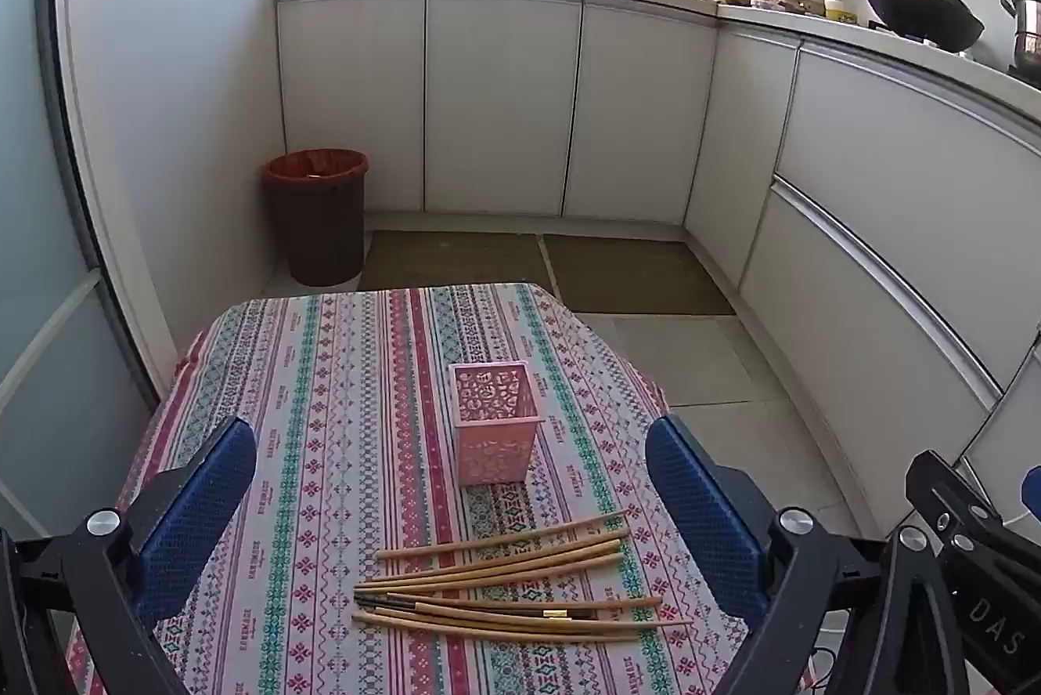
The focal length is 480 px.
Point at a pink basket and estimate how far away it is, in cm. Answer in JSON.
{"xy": [494, 396], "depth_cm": 46.1}
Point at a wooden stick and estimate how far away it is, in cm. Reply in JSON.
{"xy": [546, 530], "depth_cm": 39.6}
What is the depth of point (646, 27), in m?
1.07
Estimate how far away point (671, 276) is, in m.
1.28
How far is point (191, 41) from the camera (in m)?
0.69
